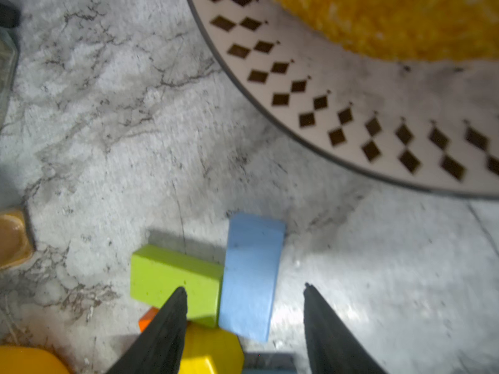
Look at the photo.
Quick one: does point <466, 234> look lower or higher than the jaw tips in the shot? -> higher
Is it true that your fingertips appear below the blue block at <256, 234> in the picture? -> yes
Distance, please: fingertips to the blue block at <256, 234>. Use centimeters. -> 2.8 cm
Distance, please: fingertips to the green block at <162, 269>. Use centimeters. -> 5.8 cm
